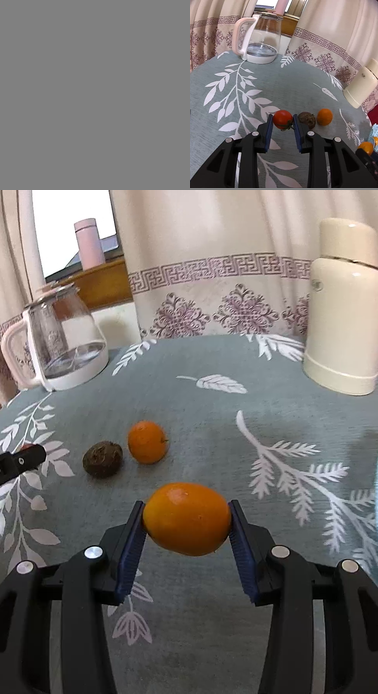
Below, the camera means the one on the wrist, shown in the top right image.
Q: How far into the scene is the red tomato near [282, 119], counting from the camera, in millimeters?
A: 109 mm
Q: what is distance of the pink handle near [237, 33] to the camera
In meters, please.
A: 0.186 m
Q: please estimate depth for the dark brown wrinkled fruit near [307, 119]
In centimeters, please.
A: 16.4 cm
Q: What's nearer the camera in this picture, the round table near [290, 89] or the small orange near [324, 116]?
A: The small orange
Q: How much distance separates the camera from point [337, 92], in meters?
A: 0.339 m
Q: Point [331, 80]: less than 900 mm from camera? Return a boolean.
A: True
